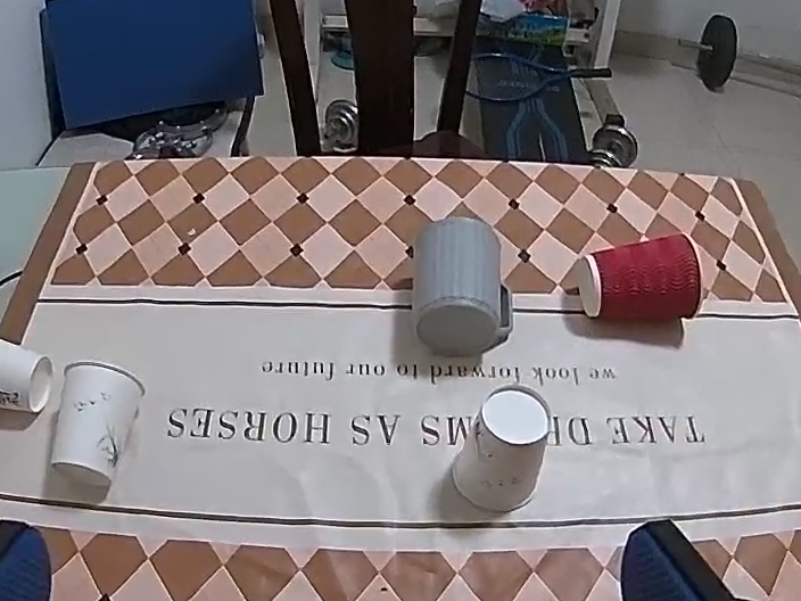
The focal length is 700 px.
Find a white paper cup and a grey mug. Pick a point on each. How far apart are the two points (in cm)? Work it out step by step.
White paper cup: pixel (503, 449), depth ~ 44.0 cm
Grey mug: pixel (457, 283), depth ~ 54.4 cm
Gap across the image ~ 11.2 cm
Depth gap = 54.4 - 44.0 = 10.4 cm
Straight-line distance = sqrt(gap across the image**2 + depth gap**2) = sqrt(11.2**2 + 10.4**2) = 15.3 cm
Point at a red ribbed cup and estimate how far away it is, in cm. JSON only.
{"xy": [644, 282], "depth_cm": 55.7}
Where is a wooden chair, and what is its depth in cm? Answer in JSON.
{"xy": [378, 5], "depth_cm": 107.6}
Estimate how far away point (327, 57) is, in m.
2.079
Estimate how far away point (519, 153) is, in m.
1.641
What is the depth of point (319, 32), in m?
2.041
